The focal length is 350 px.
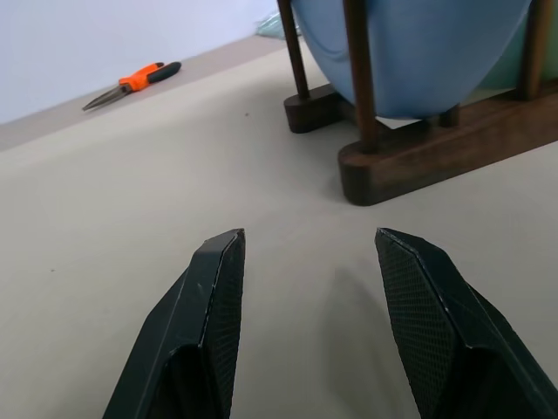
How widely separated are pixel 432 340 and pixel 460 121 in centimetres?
11.2

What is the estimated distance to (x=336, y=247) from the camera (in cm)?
13.0

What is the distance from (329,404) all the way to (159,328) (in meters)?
0.047

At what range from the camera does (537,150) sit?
0.150 metres

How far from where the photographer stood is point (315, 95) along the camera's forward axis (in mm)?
217

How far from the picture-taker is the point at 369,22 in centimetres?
11.7

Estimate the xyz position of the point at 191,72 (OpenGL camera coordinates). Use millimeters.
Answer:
(-119, 194, -479)

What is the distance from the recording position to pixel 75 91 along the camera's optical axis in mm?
547

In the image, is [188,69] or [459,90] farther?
[188,69]

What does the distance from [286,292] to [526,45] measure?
0.134 m

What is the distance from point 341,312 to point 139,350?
63mm

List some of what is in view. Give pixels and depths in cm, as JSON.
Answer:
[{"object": "rack", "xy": [437, 147], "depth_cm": 14.0}]

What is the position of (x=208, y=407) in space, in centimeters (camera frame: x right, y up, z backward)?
(-1.3, -3.8, -6.5)

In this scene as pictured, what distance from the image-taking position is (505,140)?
0.146m

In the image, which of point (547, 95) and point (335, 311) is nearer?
point (335, 311)

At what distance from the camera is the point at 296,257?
0.427 feet

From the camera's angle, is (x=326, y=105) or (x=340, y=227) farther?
(x=326, y=105)

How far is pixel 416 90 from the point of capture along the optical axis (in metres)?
0.127
